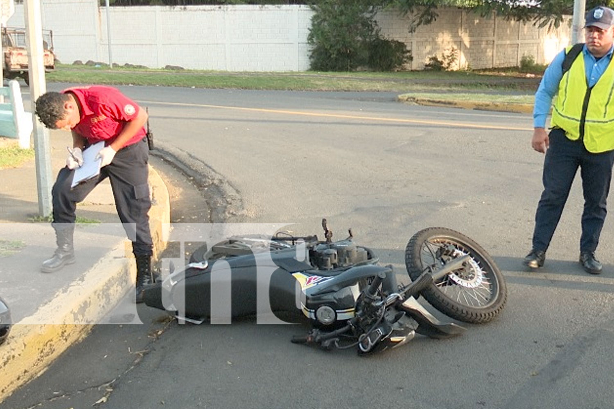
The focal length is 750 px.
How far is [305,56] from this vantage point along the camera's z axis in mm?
32594

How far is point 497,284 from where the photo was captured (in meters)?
4.91

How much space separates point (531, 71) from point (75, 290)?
33897 millimetres

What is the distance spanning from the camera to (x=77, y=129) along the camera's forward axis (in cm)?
517

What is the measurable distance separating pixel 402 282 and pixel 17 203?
13.4ft

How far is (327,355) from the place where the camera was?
4309mm

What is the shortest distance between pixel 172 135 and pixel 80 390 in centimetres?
933

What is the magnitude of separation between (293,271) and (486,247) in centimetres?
233

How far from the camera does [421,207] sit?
766 cm

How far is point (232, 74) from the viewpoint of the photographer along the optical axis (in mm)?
28344

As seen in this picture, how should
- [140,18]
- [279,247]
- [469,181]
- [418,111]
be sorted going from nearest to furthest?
1. [279,247]
2. [469,181]
3. [418,111]
4. [140,18]

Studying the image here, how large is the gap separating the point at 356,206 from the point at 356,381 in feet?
12.8

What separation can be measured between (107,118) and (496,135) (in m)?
8.28

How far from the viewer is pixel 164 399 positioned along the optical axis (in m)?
3.86

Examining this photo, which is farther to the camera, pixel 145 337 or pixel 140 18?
pixel 140 18

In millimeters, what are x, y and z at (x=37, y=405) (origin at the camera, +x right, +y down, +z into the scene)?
(-1366, 1023, 3814)

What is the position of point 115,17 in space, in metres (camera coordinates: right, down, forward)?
(-8.78, -8.57, 34.47)

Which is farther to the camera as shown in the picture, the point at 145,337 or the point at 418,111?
the point at 418,111

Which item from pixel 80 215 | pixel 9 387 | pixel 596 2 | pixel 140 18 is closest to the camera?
pixel 9 387

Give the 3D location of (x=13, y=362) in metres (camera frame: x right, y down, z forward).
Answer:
(-1.58, 0.85, 4.06)

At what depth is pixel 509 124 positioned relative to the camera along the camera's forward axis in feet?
44.4

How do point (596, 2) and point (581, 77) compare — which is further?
point (596, 2)

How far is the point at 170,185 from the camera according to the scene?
9383 millimetres
